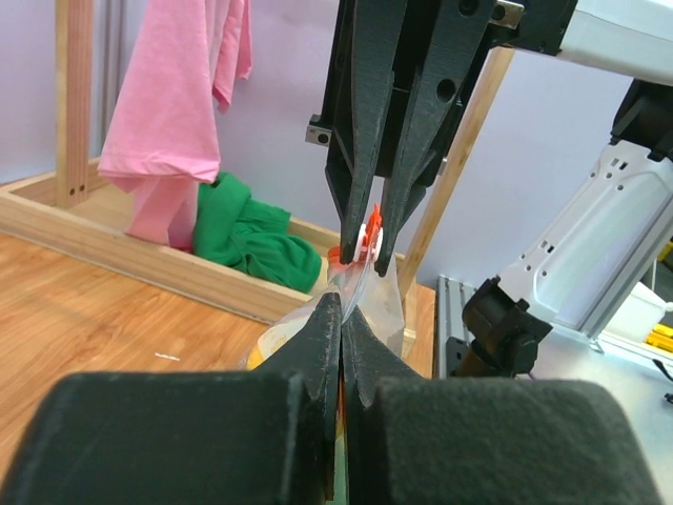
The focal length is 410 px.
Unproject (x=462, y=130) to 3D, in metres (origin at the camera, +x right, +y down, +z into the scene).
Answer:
(0.143, -0.151, 0.493)

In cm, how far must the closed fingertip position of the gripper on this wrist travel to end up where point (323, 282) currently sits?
50.7

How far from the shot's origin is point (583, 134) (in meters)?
0.684

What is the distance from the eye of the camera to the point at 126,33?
744 mm

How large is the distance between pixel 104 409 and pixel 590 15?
350 mm

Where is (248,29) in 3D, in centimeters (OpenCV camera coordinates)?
(-15.8, -37.9, 68.3)

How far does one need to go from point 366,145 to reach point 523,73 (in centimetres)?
62.2

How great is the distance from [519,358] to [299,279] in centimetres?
32.3

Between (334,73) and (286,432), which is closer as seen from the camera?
(286,432)

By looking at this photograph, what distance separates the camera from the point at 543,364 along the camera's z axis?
64.3cm

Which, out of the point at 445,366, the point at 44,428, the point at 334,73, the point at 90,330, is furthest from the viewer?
the point at 445,366

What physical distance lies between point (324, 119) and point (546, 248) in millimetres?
315

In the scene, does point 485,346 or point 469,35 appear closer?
point 469,35

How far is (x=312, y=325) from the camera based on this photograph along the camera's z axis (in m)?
0.113

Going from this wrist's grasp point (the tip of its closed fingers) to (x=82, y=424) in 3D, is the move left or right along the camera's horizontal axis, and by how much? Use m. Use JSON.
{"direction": "left", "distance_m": 0.020}

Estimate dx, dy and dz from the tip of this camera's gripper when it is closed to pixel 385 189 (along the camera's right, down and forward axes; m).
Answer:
(0.019, -0.047, 0.027)

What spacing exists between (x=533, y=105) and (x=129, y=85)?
60.7 centimetres

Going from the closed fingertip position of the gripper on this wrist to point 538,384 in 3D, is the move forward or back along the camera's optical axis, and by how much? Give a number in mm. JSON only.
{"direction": "back", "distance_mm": 115}

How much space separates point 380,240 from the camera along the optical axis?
0.545 feet

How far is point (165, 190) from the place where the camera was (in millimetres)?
462

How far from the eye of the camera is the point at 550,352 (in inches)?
26.86

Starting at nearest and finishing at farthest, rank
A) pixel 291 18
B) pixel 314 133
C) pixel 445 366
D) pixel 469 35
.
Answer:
pixel 469 35 < pixel 314 133 < pixel 445 366 < pixel 291 18

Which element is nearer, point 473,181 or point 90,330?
point 90,330

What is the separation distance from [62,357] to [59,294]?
0.105 meters

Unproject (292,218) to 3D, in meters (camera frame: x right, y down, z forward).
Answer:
(-0.088, -0.066, 0.722)

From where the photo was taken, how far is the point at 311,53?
2.305 feet

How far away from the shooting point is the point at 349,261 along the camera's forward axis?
0.564ft
